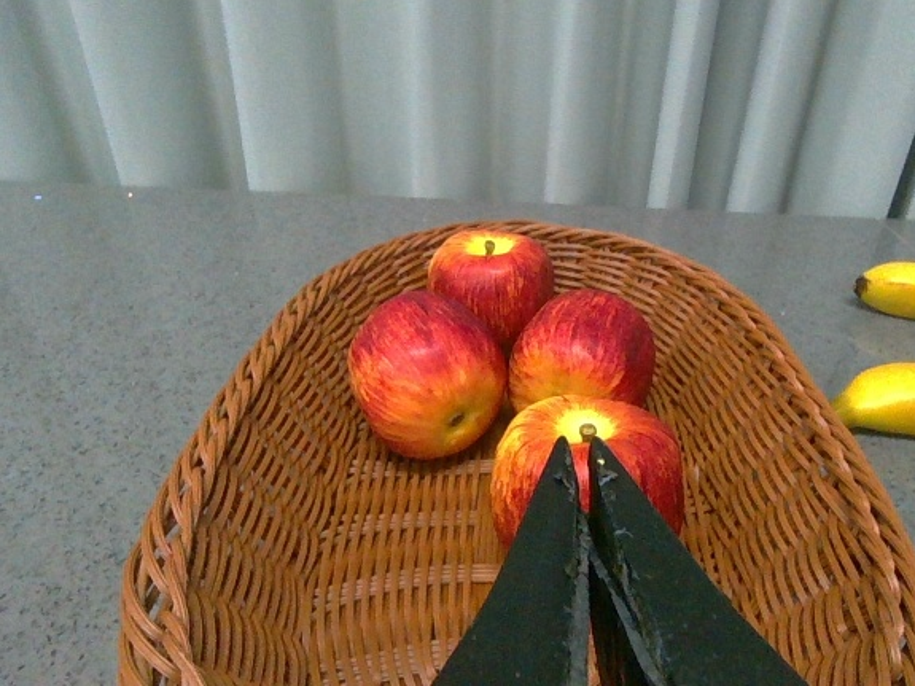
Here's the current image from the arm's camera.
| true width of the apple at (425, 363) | 7.3 cm. |
